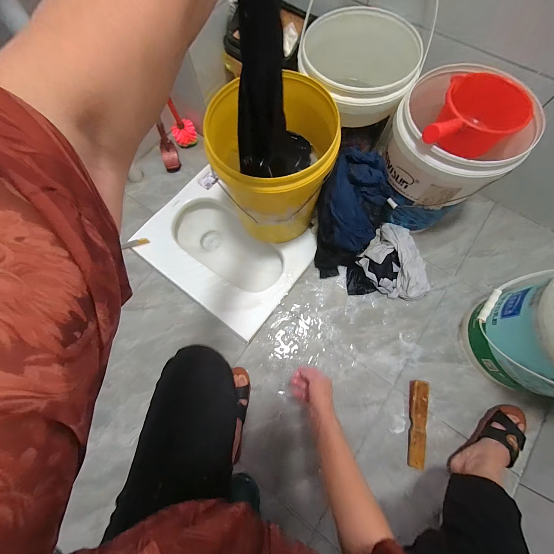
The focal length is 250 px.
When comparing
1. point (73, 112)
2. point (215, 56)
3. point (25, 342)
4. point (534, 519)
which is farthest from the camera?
point (215, 56)

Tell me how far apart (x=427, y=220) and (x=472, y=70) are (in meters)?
0.351

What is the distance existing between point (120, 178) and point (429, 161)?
2.028 feet

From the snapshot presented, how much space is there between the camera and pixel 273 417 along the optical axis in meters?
0.690

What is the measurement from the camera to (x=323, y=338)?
743mm

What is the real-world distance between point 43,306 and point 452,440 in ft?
2.881

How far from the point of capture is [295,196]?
58.4 centimetres

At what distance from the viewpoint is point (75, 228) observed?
112 mm

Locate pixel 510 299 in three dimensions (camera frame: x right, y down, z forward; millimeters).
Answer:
(557, 55, 597)

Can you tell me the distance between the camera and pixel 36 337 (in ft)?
0.316

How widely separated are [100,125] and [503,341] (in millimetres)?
823

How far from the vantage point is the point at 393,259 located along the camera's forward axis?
75.5 centimetres

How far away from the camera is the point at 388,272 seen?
75.7 cm

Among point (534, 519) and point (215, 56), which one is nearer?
point (534, 519)

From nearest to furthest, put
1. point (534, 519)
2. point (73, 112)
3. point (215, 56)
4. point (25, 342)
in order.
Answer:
1. point (25, 342)
2. point (73, 112)
3. point (534, 519)
4. point (215, 56)

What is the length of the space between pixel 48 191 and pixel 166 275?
767 mm

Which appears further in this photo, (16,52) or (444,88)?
(444,88)

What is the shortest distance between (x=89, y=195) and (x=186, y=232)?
899mm

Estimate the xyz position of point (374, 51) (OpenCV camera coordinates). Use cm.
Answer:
(28.3, -65.4, 72.7)

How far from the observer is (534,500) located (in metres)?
0.544

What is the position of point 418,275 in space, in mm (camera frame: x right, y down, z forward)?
(416, -4, 737)

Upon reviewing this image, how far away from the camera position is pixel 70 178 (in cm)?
11.7

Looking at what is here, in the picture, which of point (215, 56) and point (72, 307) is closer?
point (72, 307)
